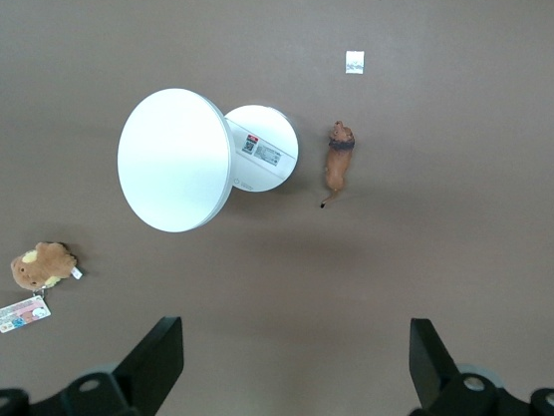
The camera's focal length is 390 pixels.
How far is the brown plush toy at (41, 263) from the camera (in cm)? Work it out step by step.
Real size: about 5.7 cm
Edges: (33, 250), (54, 283)
Size in pixels = sqrt((54 - 33)^2 + (283 - 250)^2) = 39 px
Depth = focal length * real size / size in pixels = 390 * 5.7 / 39 = 57.0 cm
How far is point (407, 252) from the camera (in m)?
0.58
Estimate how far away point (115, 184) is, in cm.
56.1
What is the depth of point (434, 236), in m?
0.58
